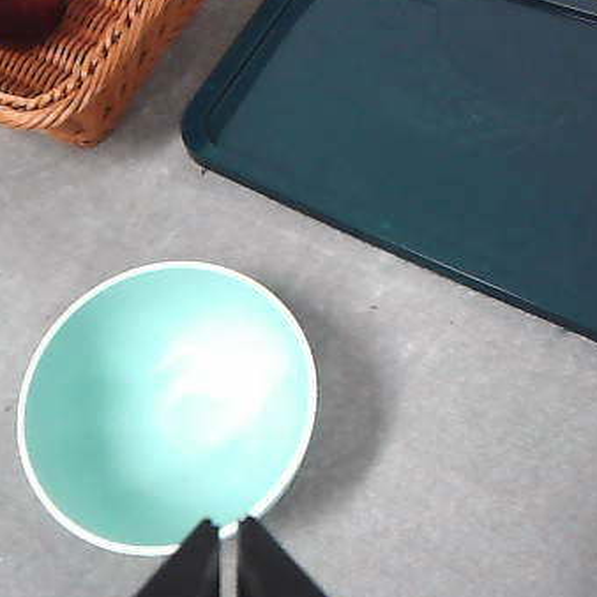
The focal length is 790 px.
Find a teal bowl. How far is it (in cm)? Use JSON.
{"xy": [168, 400], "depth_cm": 36.9}
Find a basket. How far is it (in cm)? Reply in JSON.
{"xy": [71, 89], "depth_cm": 37.2}
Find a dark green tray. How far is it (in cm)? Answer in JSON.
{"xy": [553, 147], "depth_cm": 36.9}
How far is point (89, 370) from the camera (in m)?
0.348
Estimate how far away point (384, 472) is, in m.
0.334
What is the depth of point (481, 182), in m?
0.371
